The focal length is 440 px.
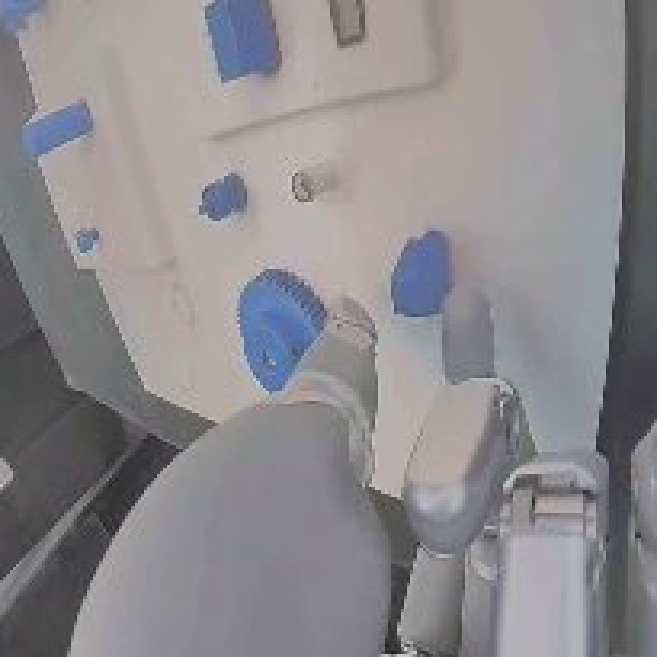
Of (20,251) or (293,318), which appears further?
(20,251)

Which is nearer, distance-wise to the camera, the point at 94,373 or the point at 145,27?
the point at 145,27

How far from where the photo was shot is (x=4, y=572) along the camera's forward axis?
79.5 cm

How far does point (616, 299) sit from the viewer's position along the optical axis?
11.5 centimetres

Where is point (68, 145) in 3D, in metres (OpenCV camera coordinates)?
(-0.171, -0.100, 0.261)

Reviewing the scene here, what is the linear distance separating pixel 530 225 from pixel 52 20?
300 mm

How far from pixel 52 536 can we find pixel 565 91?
1123 mm

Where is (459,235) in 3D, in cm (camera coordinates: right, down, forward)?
(4.2, -2.5, 13.7)

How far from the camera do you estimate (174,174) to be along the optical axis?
0.703 feet

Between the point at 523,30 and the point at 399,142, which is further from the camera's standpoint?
the point at 399,142

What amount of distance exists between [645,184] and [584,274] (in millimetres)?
28

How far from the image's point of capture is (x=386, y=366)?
0.185 meters

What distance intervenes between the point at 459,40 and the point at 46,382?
4.287ft

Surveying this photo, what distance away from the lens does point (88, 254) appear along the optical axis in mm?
306

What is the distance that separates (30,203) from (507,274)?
1.506 feet

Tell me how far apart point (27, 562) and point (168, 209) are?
0.973m

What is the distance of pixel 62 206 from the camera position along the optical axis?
30.1 cm

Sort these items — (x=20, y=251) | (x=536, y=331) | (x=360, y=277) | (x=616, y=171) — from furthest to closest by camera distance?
1. (x=20, y=251)
2. (x=360, y=277)
3. (x=536, y=331)
4. (x=616, y=171)

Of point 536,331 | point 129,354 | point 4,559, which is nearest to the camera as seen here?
point 536,331

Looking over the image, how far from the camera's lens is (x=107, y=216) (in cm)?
26.1

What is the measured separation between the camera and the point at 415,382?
0.586 feet

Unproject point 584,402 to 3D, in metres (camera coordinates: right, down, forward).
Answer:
(0.085, 0.018, 0.129)

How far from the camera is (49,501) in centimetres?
108.0
